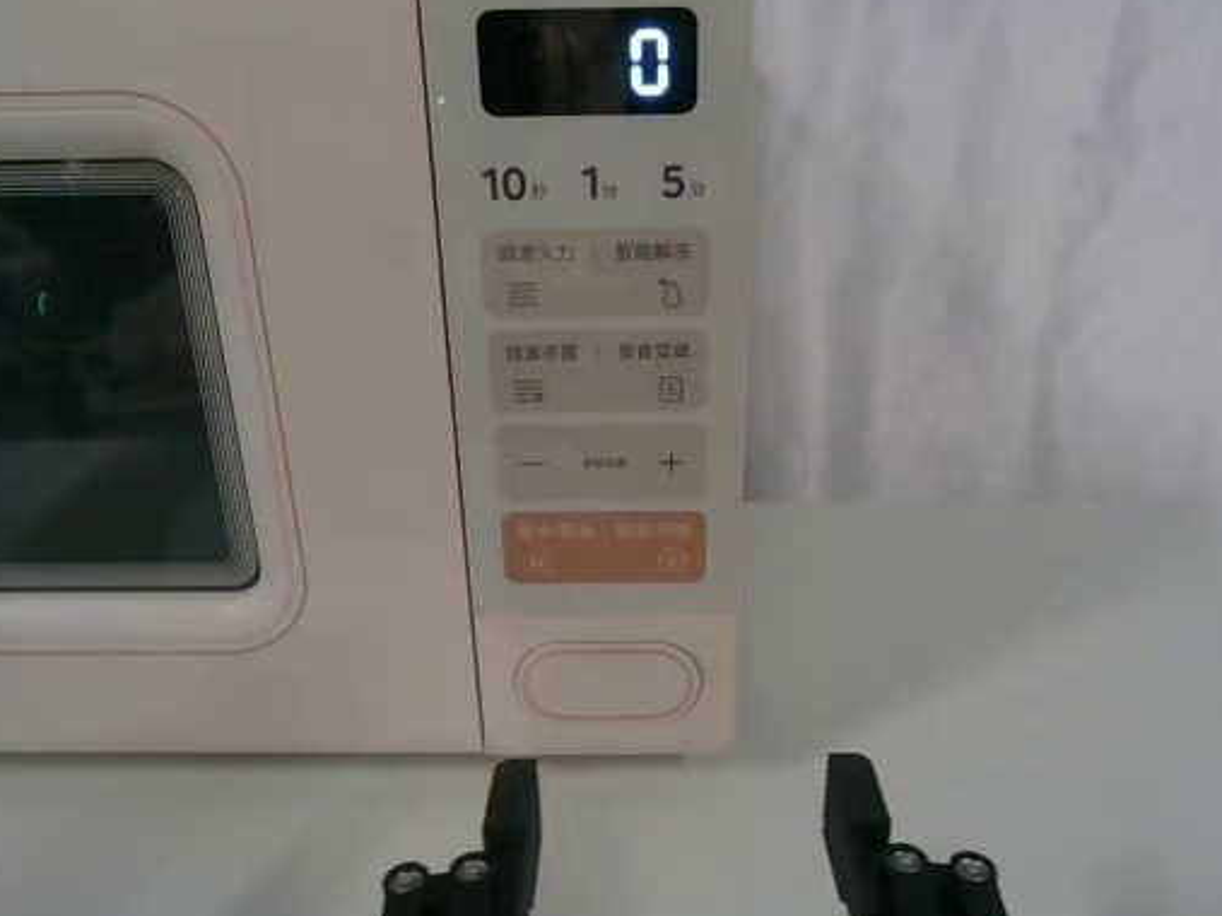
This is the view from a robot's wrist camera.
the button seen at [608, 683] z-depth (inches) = 11.5
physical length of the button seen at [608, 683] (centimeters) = 5.7
